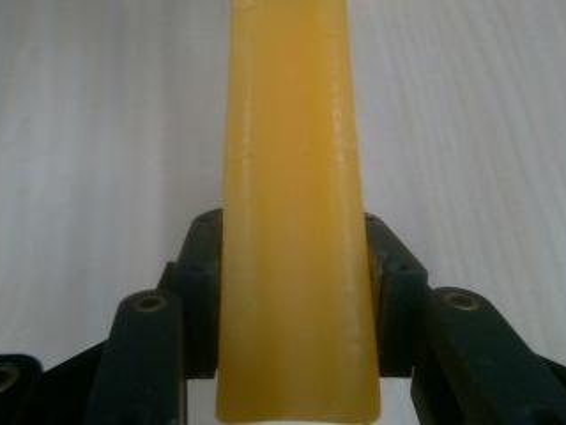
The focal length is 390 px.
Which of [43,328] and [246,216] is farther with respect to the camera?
[43,328]

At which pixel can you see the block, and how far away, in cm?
(296, 220), 7.7 cm

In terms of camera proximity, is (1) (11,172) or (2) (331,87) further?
(1) (11,172)

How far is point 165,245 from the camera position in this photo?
0.203 m

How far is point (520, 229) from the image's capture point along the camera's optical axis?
0.223 m

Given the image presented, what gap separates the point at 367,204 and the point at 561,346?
12.0 centimetres

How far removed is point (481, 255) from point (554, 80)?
4.93 inches

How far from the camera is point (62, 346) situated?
18.6 cm

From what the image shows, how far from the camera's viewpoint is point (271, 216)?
0.251 ft

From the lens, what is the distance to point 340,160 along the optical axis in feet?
0.263

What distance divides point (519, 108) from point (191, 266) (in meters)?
0.245

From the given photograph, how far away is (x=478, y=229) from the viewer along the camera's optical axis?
0.725 ft

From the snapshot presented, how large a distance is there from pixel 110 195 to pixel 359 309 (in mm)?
175

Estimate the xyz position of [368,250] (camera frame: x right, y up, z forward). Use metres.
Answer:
(0.018, -0.008, 0.082)

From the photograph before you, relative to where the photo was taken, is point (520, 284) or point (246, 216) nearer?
point (246, 216)

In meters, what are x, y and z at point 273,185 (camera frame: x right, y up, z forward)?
(-0.002, 0.005, 0.077)

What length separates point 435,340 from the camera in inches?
2.55

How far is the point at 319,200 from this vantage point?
78mm
